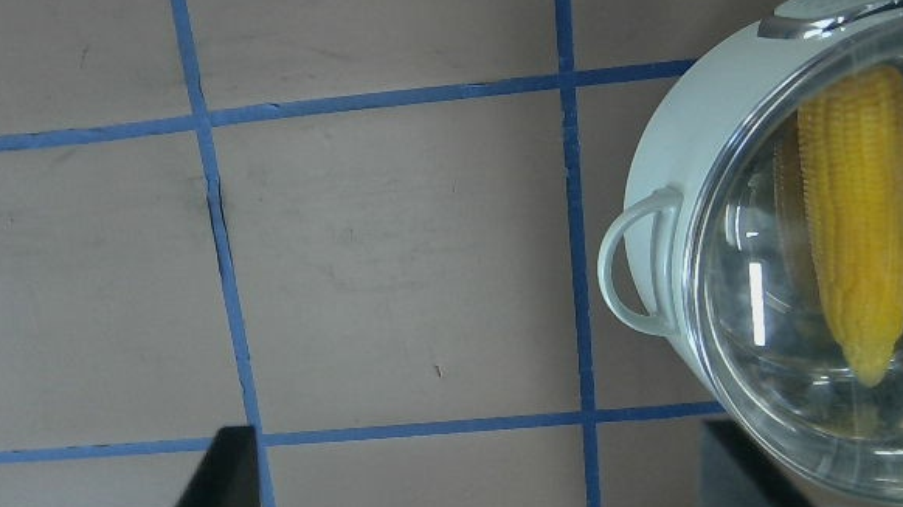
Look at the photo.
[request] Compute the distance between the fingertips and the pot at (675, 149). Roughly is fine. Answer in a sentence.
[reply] The pot at (675, 149) sits 26 cm from the gripper's fingertips.
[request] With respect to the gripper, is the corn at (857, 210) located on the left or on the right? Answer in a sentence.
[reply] In this image, the corn at (857, 210) sits on the gripper's right.
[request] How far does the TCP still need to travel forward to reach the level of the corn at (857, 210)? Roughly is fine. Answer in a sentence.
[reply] The corn at (857, 210) lies ahead of the gripper tips, along the gripper axis, by 21 cm.
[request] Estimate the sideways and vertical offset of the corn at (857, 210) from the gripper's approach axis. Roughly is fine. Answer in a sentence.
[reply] In the gripper's own frame, pointing the fingers straight at the corn at (857, 210) calls for a shift of 22 cm to the right and 2 cm up.
